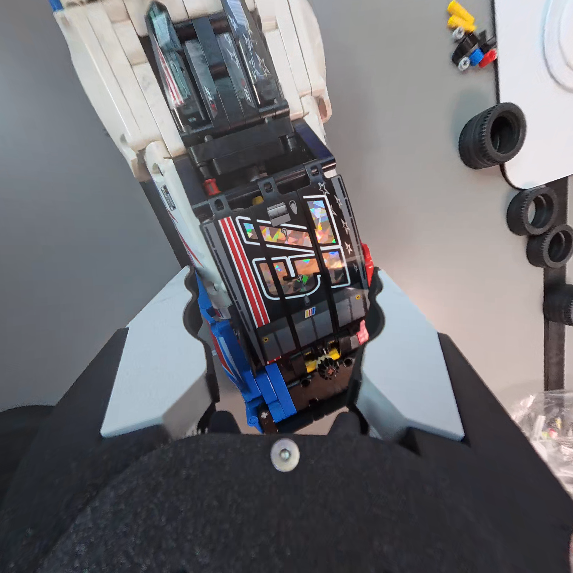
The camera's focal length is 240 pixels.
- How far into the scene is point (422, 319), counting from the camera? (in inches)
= 3.6
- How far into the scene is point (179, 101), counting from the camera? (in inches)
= 4.4
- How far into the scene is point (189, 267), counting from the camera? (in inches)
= 4.8
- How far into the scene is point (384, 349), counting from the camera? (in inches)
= 3.1
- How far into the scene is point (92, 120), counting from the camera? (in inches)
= 5.7
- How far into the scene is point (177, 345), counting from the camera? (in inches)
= 3.1
